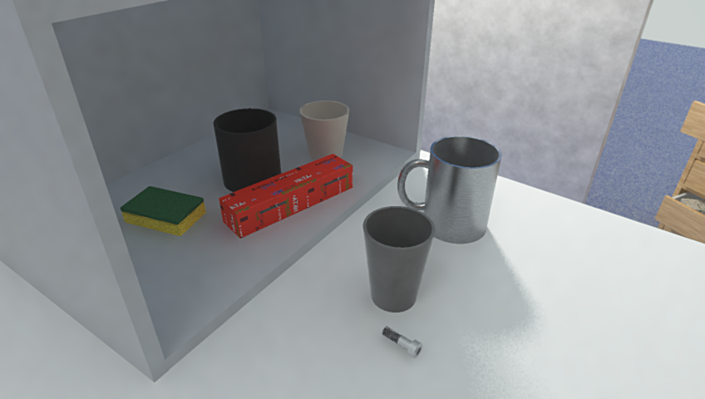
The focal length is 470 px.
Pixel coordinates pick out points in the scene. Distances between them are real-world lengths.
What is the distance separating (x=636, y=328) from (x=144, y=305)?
0.471 m

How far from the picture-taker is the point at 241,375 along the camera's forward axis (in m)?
0.431

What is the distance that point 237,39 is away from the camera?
2.591ft

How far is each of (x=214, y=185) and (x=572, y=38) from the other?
1367mm

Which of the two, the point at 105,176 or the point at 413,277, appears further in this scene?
the point at 105,176

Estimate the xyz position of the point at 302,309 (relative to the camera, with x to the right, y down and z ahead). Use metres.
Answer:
(-0.053, 0.117, 0.498)

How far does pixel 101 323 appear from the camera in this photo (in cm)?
43.6

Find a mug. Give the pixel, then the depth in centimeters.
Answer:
(456, 187), 54.8 centimeters

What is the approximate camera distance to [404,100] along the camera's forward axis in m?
0.727

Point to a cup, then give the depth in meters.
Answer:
(395, 263), 0.447 meters

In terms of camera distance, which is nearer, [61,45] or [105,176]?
[61,45]

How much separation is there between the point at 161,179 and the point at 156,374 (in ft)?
1.116

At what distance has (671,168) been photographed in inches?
87.11

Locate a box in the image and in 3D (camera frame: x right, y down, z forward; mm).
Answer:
(285, 194), at (-84, -6, 590)

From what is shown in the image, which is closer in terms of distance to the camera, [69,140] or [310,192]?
[69,140]

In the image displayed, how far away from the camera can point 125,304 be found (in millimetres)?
370

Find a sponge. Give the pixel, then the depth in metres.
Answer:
[164, 210], 0.579 metres

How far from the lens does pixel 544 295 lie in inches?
20.37

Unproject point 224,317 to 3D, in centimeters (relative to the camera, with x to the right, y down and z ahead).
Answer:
(-13.1, 12.1, 48.0)

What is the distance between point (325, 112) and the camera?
2.458 ft

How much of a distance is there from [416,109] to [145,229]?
0.419 meters
